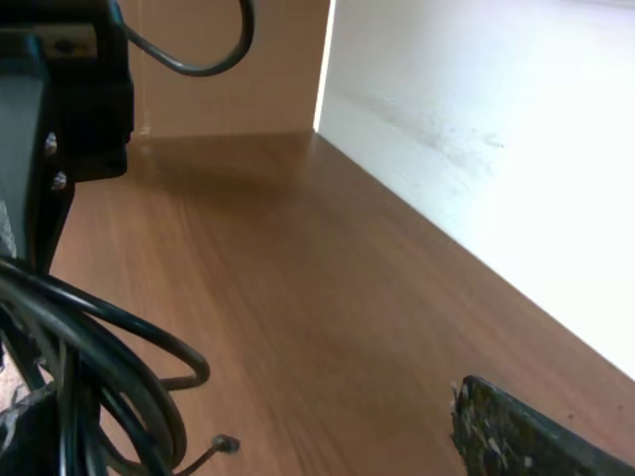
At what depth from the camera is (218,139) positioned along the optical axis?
966 millimetres

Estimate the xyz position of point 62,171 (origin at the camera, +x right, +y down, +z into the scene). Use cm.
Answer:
(-9.4, -2.5, 15.1)

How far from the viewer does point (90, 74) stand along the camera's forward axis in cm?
14.9

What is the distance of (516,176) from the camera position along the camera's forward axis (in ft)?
2.078

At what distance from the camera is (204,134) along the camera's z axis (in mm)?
968

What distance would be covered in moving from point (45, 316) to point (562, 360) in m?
0.592

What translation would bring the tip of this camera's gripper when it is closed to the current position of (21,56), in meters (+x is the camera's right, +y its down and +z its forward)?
(-0.075, -0.086, 0.020)

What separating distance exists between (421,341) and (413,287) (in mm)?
104

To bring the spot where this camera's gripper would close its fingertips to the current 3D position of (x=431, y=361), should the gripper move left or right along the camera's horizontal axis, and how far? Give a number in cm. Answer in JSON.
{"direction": "right", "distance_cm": 13.8}

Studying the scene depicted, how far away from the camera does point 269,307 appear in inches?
20.89

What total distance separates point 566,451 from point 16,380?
468 mm

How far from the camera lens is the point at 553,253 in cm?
60.1

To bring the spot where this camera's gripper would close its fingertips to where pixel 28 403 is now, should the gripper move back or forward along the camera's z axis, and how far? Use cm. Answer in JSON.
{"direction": "back", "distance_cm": 2.6}

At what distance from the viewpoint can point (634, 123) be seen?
0.500 metres

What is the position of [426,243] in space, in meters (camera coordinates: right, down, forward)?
(0.177, 0.010, 0.720)

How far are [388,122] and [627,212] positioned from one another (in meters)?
0.452

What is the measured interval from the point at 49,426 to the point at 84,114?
125mm

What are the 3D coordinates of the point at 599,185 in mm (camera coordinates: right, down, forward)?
(336, -63, 539)

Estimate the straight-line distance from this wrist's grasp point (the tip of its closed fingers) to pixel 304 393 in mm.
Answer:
361

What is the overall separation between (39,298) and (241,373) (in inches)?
15.01

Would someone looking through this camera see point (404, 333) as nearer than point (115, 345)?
No

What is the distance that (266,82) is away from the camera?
0.980 meters

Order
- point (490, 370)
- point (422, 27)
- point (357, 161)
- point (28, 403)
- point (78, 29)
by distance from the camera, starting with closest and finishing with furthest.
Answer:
point (28, 403)
point (78, 29)
point (490, 370)
point (422, 27)
point (357, 161)

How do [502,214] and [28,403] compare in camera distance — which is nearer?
[28,403]

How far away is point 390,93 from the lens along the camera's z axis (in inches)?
33.17

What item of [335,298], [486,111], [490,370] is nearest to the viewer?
[490,370]

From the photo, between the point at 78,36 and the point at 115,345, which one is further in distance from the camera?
the point at 78,36
